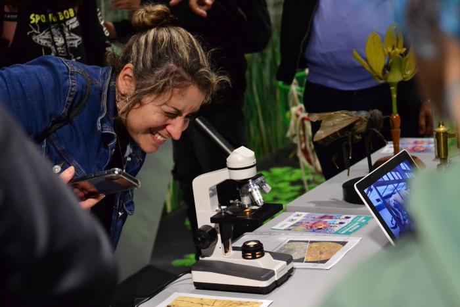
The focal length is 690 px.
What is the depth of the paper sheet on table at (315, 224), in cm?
237.9
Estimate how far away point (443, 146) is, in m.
2.633
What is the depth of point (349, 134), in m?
2.672
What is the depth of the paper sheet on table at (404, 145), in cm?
329.7
